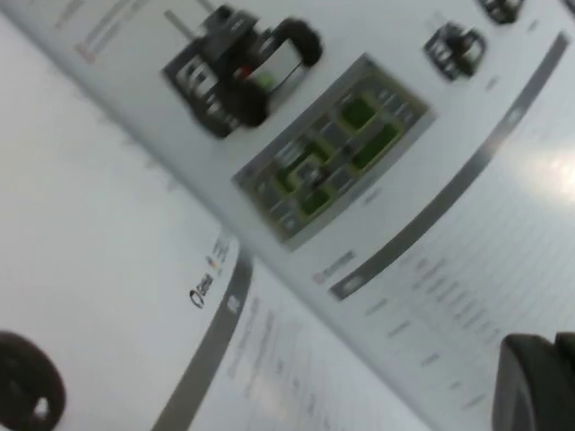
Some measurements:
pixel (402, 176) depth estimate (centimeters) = 28.2
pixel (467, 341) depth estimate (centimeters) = 29.5
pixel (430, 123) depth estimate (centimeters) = 28.4
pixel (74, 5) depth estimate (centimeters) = 26.9
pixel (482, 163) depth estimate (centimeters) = 29.3
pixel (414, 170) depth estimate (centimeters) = 28.1
